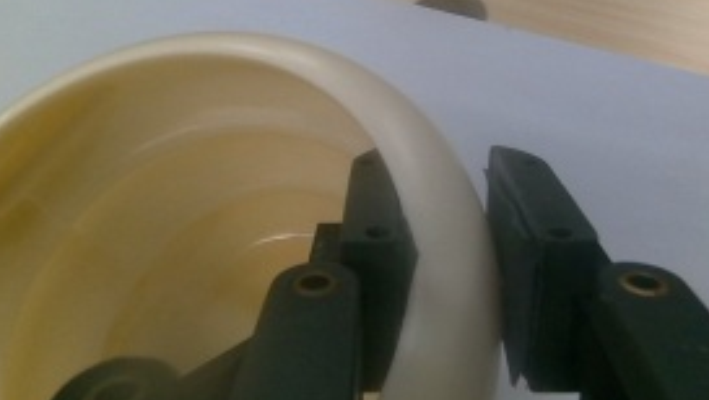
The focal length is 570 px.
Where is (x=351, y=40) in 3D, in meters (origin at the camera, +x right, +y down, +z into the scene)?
(-0.001, -0.092, 0.321)

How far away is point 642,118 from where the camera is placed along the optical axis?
0.850 ft

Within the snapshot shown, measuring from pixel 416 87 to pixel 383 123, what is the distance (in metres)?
0.203

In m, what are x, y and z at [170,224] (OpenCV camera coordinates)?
(-0.057, 0.007, 0.181)

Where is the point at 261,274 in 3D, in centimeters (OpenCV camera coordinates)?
(-3.0, 2.4, 18.7)

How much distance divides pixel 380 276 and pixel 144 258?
0.124 m

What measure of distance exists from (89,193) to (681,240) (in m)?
0.221

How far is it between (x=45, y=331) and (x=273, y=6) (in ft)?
0.788

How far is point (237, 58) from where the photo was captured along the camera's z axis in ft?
0.456

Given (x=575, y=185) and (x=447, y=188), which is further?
(x=575, y=185)

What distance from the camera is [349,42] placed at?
0.319m

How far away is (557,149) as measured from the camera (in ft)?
0.852

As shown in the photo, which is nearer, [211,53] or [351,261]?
[351,261]

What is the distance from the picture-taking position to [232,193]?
0.181m

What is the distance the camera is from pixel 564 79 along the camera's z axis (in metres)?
0.279

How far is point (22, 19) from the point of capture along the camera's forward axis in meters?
0.381

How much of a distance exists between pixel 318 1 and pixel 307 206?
20.3 cm

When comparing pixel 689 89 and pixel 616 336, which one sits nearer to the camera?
pixel 616 336

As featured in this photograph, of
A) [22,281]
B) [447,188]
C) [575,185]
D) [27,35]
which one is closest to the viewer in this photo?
[447,188]

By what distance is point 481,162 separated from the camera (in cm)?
26.3

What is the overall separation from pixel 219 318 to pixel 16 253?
6.0 centimetres

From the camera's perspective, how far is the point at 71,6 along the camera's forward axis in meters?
0.380

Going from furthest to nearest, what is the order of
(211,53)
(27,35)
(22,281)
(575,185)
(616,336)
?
(27,35)
(575,185)
(22,281)
(211,53)
(616,336)
